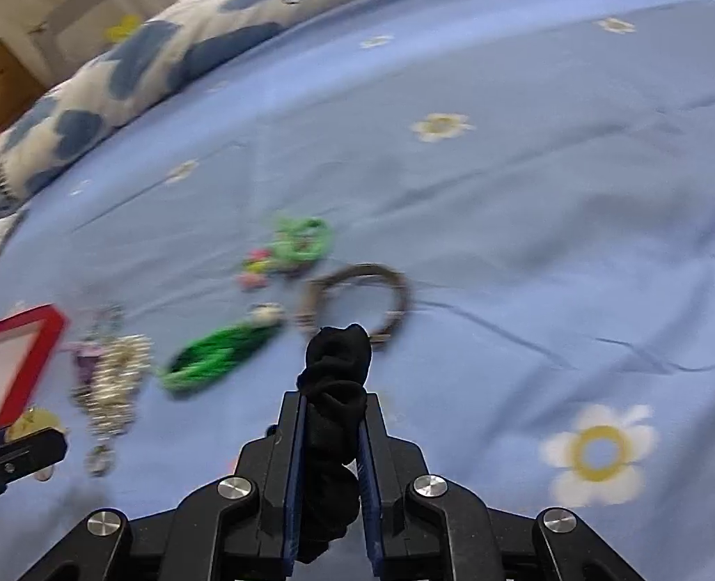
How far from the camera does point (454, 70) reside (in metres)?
0.436

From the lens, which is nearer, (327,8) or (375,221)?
(375,221)

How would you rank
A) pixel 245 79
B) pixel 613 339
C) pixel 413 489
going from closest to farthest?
pixel 413 489, pixel 613 339, pixel 245 79

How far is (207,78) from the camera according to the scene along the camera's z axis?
2.569 feet

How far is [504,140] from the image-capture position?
324 millimetres

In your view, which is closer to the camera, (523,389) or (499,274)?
(523,389)

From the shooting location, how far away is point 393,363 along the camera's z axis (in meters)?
0.228

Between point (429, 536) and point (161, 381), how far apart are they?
24.6cm

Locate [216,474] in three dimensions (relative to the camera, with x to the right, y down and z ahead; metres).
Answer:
(-0.077, 0.102, 0.213)

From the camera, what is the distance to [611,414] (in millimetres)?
160

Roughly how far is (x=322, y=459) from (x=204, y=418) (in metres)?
0.161

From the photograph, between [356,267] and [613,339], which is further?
[356,267]

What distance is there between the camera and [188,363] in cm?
26.8

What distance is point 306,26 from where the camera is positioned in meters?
0.733

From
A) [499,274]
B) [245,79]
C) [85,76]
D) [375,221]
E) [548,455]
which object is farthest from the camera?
[85,76]

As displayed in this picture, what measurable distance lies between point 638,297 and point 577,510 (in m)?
0.116

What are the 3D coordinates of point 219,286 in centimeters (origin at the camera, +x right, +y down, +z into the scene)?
(-11.0, -0.3, 33.1)

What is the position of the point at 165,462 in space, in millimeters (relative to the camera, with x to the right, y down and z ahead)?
(-117, 107, 230)

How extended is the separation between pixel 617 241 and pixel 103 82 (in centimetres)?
101.0

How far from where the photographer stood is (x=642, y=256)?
0.208 meters

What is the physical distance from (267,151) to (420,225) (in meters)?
0.238

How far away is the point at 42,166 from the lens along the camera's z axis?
795 millimetres

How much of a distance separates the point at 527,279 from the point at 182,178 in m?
0.433
